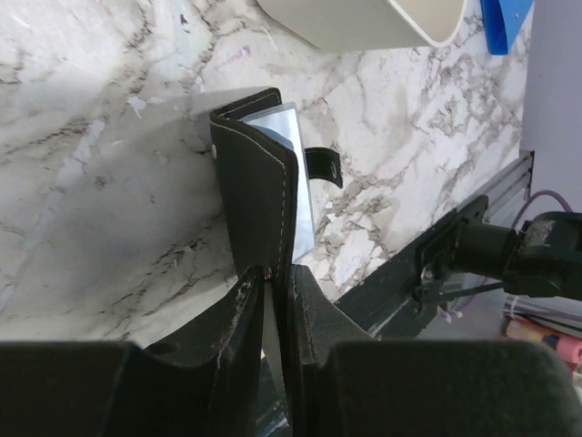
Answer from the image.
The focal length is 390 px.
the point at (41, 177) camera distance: 0.155 m
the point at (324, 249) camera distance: 0.298 m
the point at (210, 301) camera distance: 0.228 m
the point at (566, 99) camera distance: 0.600 m
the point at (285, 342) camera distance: 0.120 m
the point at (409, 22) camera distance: 0.178 m
